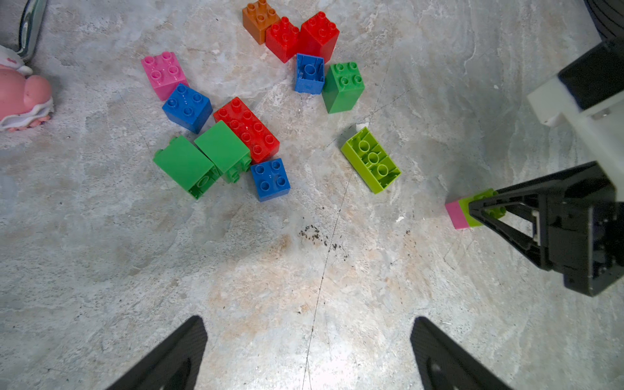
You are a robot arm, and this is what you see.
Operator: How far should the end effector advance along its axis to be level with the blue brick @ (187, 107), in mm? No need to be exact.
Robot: about 161 mm
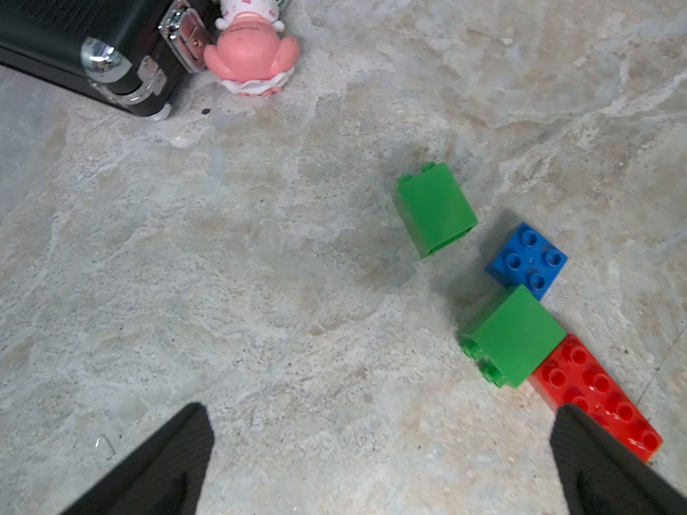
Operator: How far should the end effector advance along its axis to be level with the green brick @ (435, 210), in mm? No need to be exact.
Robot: about 117 mm
